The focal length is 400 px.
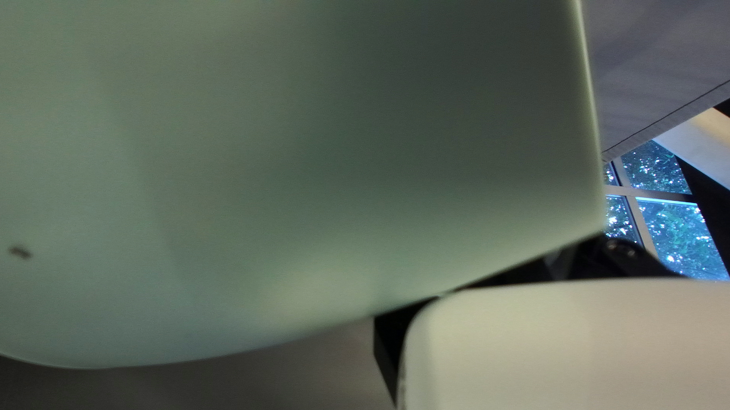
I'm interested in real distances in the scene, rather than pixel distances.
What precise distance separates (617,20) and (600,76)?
91 millimetres

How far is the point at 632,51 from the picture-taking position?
450 millimetres

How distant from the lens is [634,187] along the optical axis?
1595 mm

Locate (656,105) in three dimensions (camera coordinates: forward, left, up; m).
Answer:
(0.532, -0.393, 0.131)

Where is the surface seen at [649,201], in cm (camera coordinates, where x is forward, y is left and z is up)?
(161.2, -116.4, 1.3)

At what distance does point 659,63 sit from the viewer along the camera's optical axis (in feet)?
1.519

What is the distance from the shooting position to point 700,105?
52.3 cm

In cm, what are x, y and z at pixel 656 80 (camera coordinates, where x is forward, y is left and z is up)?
(48.8, -36.1, 15.1)

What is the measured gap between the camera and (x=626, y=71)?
477mm

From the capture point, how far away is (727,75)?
471 mm

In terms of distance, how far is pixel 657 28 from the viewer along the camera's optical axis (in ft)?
1.369

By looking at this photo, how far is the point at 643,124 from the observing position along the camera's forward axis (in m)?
0.578

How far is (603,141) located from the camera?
63.2cm
